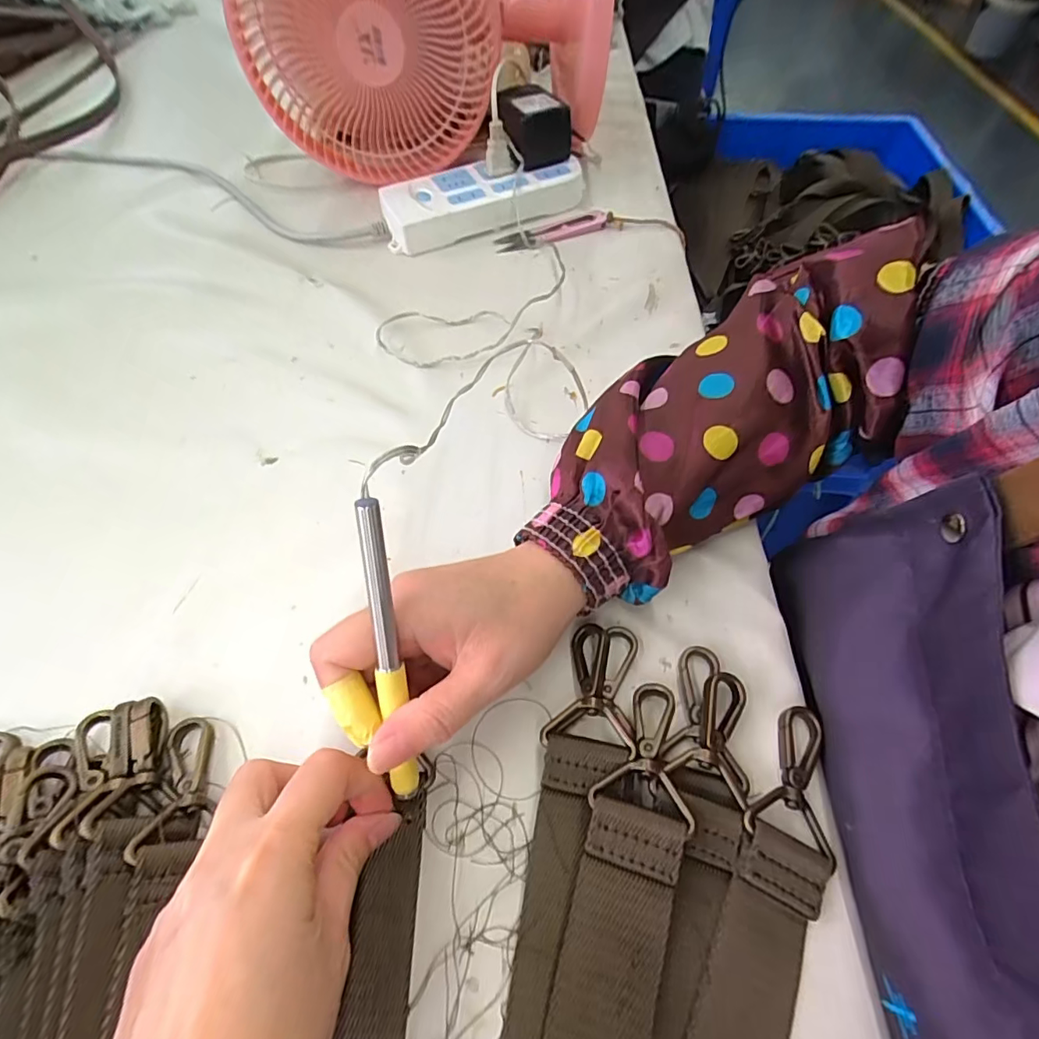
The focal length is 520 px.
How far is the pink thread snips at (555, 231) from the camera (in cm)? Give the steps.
Edges: (497, 248), (614, 217)
Real size: about 10.9 cm
Size in the image = sqrt((614 - 497)^2 + (248 - 217)^2) = 121 px
Depth = focal length * real size / size in the image = 520 * 10.9 / 121 = 46.8 cm
